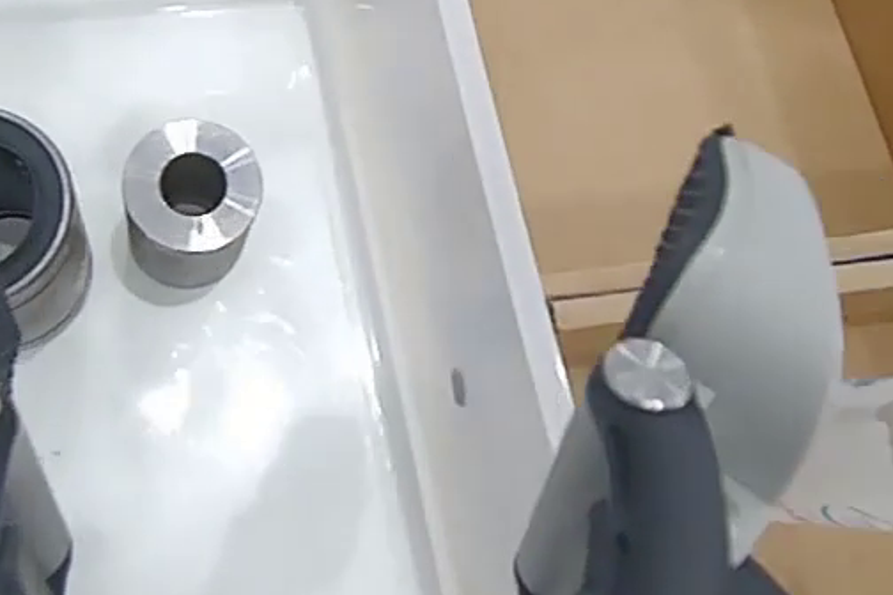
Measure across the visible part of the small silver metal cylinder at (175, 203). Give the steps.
Physical size ≈ 3.7 cm
Edges: (123, 203), (261, 203)
Size in the image = 261 − 123 = 138 px
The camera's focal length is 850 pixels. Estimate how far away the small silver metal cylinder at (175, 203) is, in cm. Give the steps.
Depth = focal length × physical size ÷ size in the image = 850 × 3.7 ÷ 138 = 22.8 cm
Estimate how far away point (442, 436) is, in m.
0.25
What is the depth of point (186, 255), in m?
0.23
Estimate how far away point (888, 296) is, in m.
0.26
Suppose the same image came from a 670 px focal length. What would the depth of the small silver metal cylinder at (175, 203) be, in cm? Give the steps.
Depth = focal length × physical size ÷ size in the image = 670 × 3.7 ÷ 138 = 18.0 cm
